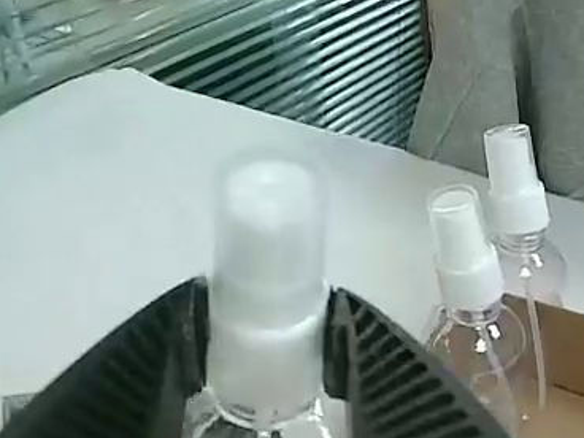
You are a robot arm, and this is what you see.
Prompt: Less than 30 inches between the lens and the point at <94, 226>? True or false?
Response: true

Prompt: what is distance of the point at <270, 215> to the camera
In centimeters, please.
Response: 12.6

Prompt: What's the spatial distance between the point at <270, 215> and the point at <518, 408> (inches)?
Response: 10.6

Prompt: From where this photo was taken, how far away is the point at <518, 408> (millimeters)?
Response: 350

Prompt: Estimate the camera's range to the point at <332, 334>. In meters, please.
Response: 0.130

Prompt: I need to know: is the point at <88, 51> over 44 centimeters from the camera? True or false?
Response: true

